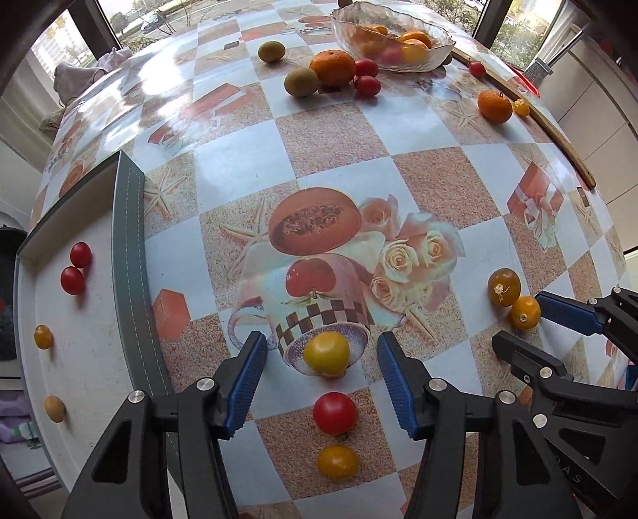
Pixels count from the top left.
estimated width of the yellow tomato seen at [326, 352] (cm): 2.1
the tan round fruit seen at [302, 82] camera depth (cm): 14.5
